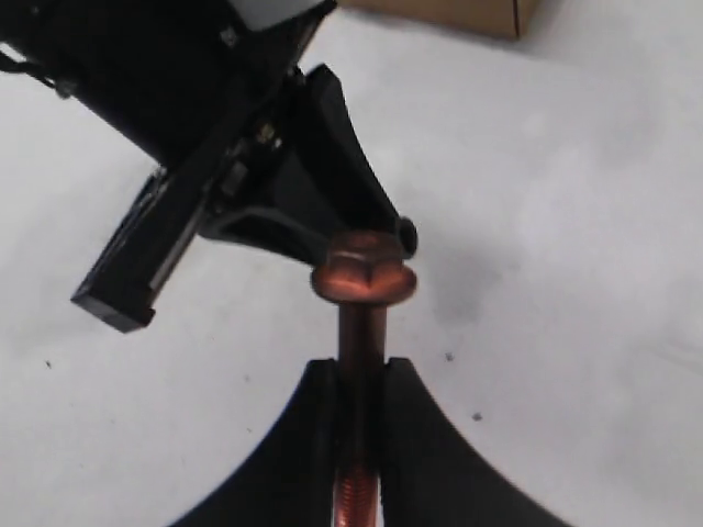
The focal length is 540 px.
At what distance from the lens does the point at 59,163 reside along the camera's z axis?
40.6 centimetres

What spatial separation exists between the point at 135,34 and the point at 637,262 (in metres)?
0.24

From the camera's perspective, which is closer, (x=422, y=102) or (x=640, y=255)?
(x=640, y=255)

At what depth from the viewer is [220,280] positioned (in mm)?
330

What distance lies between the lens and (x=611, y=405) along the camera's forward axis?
0.807 feet

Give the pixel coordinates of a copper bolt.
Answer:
(360, 325)

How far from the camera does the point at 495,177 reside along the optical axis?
0.30m

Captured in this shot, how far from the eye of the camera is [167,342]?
1.071 ft

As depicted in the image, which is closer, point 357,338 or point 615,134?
point 357,338

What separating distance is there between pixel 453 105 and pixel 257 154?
0.19 metres

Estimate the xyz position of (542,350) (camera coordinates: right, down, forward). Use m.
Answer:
(0.090, 0.055, 0.263)

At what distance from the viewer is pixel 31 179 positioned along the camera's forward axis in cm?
40.9

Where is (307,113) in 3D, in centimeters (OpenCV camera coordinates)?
(-1.6, -4.0, 17.4)

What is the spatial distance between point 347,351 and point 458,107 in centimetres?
25.3

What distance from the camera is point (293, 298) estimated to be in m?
0.31

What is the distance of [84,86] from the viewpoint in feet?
0.47

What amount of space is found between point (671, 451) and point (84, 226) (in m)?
0.37
